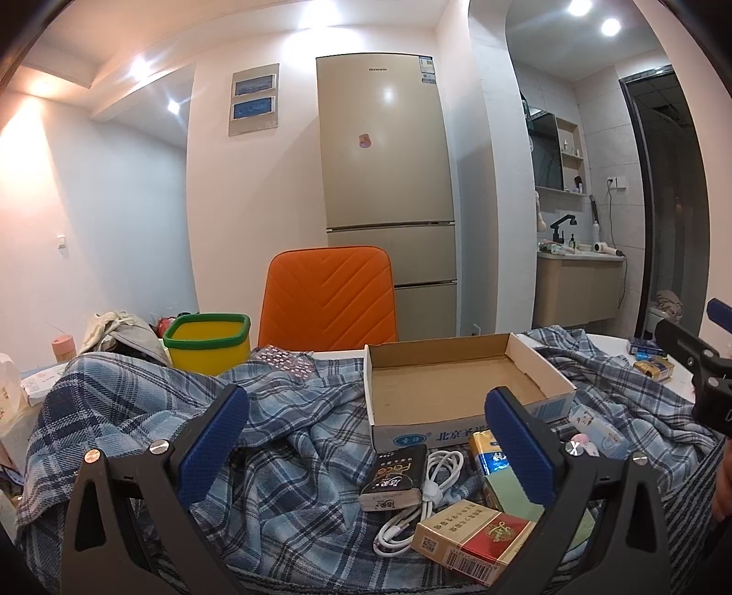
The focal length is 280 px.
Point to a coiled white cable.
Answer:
(426, 494)

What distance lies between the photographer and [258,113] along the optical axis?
1.310 metres

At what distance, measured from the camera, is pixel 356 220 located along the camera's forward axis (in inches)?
41.10

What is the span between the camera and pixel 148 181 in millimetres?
2218

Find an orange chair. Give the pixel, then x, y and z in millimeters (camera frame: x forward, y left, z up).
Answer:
(327, 297), at (708, 94, 20)

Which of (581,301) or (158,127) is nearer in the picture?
(581,301)

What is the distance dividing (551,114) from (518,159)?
904 millimetres

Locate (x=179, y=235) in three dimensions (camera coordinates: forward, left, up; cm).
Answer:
(282.0, 226.9, 85.0)

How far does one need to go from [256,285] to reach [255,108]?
110.8cm

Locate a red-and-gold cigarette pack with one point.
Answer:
(471, 540)

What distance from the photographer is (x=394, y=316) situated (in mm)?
661

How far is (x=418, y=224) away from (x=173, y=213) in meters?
3.091

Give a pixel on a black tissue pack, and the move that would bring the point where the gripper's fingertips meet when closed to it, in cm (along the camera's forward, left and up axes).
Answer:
(396,476), offset (5.1, -2.4, -9.3)

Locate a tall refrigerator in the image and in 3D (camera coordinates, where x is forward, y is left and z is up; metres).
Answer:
[384, 174], at (1.003, -0.078, 0.508)

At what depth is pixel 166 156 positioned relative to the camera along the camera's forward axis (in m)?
2.411

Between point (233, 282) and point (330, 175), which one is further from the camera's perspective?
point (233, 282)

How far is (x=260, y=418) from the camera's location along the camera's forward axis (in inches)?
10.02

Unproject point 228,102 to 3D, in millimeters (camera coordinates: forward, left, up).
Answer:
(1266, 859, 1276)

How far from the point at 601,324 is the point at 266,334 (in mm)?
2250

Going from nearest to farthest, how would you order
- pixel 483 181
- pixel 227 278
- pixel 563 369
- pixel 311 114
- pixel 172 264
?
pixel 563 369 → pixel 483 181 → pixel 311 114 → pixel 227 278 → pixel 172 264

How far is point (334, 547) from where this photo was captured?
145mm

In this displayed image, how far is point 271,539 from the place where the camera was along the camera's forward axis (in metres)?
0.144
